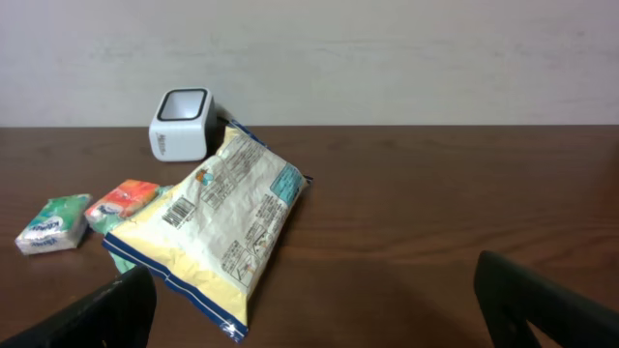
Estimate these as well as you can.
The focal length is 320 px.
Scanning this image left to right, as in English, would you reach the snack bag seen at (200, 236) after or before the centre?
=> before
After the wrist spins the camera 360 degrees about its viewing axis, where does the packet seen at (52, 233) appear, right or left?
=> left
